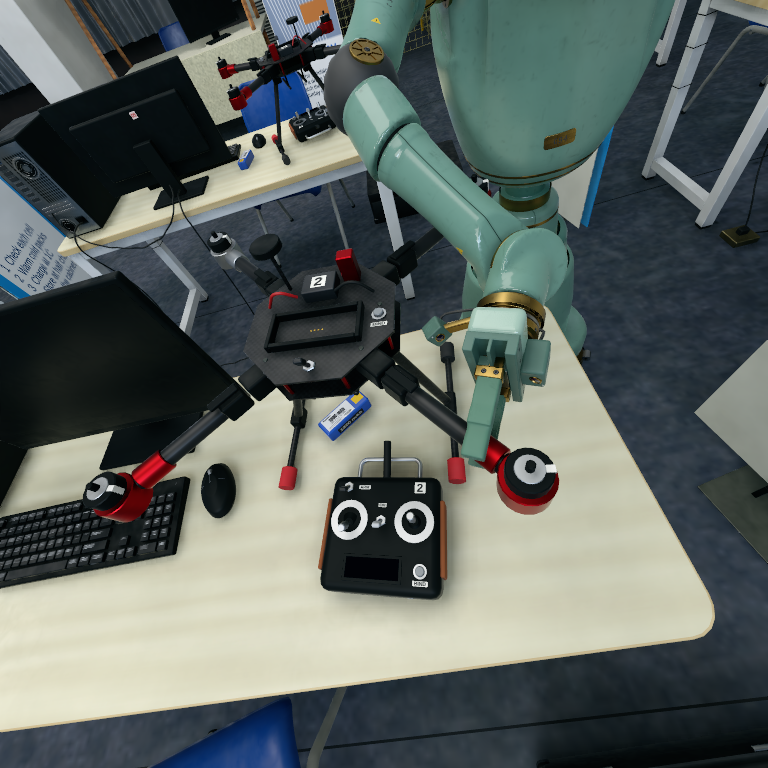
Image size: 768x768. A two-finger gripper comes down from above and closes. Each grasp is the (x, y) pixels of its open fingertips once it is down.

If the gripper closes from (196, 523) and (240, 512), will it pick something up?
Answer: No

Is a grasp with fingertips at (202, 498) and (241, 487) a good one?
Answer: Yes

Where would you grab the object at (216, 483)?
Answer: [[199, 501], [243, 488]]

